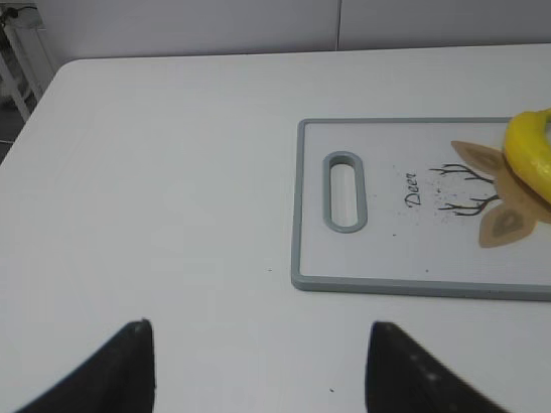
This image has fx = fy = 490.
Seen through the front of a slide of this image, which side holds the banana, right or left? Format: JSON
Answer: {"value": "right"}
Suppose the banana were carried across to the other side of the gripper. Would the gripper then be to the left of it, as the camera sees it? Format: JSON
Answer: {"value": "no"}
